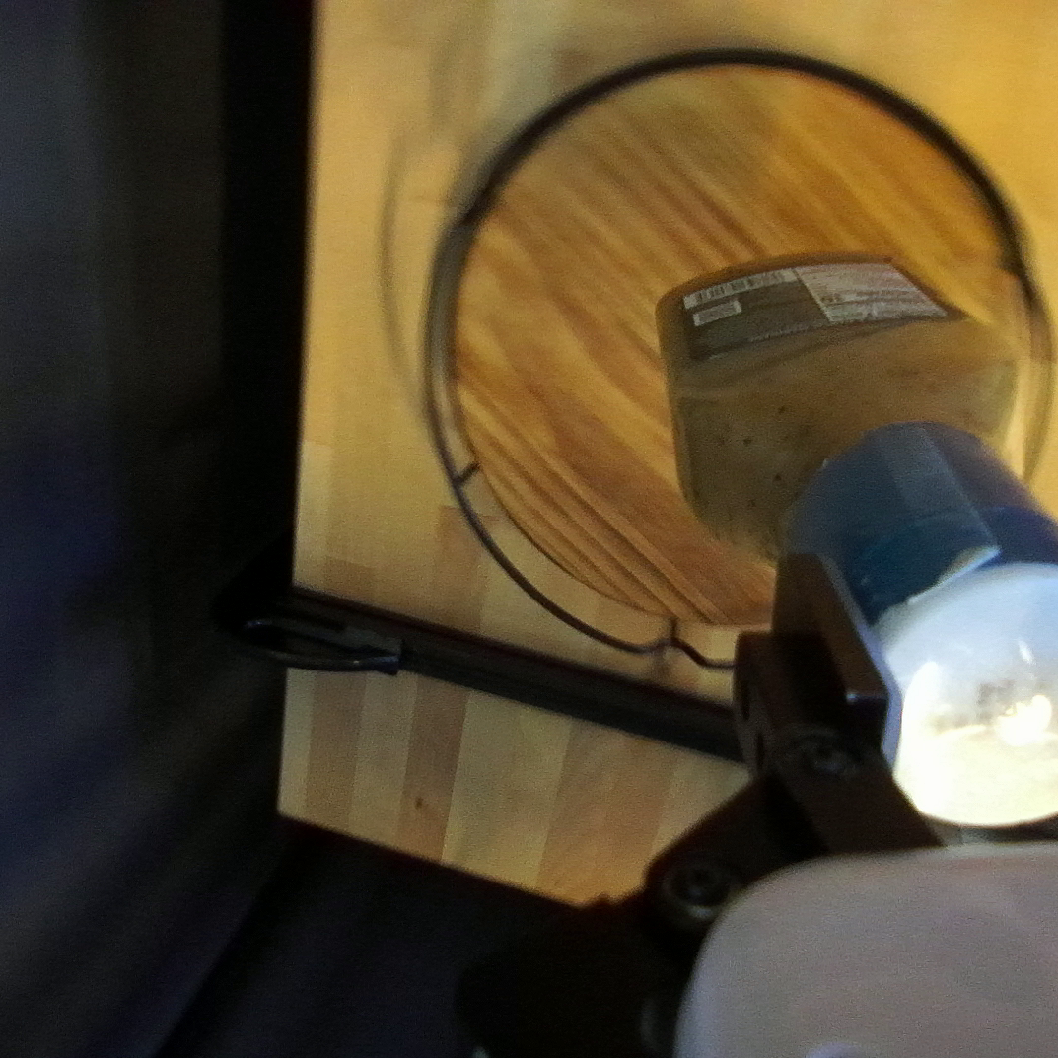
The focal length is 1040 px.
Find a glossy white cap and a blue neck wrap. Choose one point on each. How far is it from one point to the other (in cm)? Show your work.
Glossy white cap: pixel (1021, 690), depth ≈ 13.6 cm
Blue neck wrap: pixel (916, 517), depth ≈ 14.5 cm
Difference in the image plane ≈ 2.6 cm
Depth difference = 14.5 - 13.6 = 0.9 cm
Straight-line distance = sqrt(difference in the image plane^2 + depth difference^2) = sqrt(2.6^2 + 0.9^2) = 2.8 cm
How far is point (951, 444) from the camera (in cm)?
16.2
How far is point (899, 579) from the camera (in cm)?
13.7
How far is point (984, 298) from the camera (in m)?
0.387
